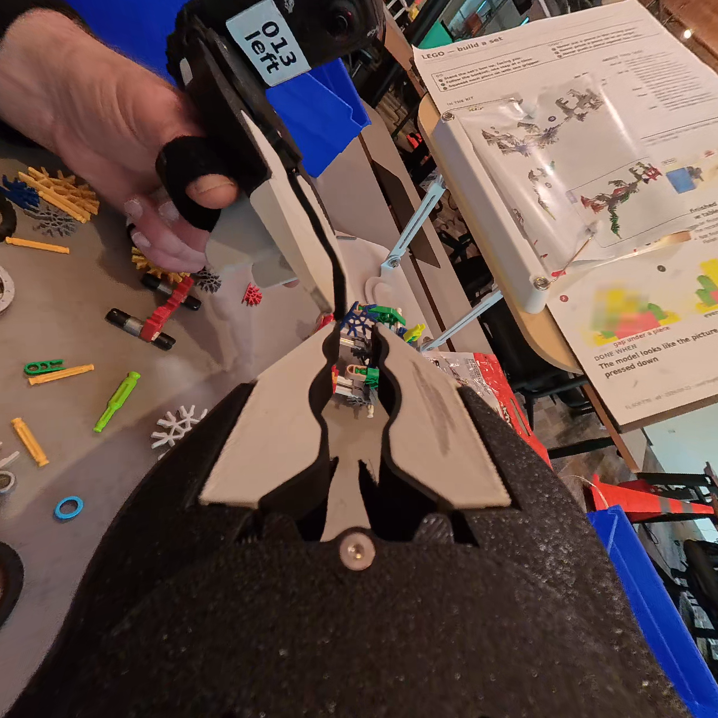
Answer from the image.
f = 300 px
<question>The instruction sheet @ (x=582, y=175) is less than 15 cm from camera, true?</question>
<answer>no</answer>
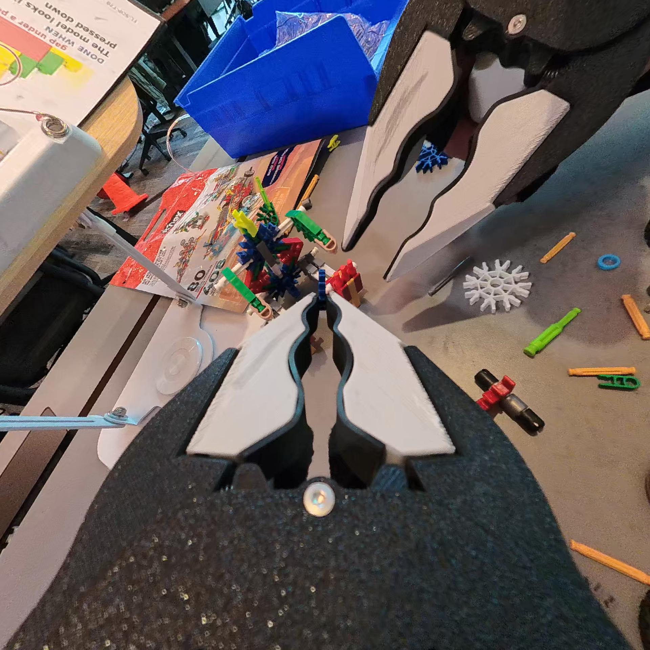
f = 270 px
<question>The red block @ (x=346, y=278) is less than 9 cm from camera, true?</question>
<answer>no</answer>
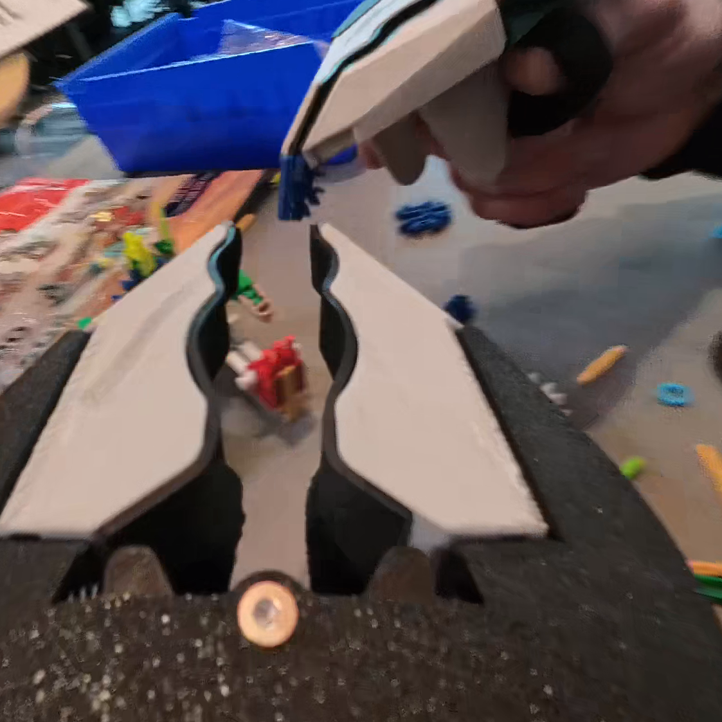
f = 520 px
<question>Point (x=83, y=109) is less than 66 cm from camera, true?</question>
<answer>yes</answer>
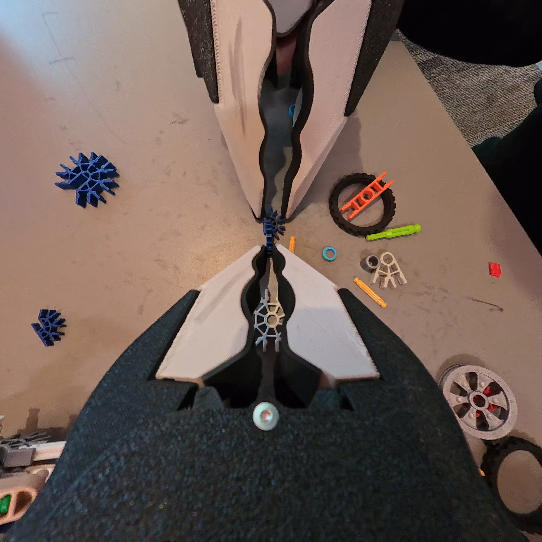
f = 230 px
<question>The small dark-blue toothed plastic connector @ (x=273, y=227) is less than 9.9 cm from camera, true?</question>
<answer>no</answer>
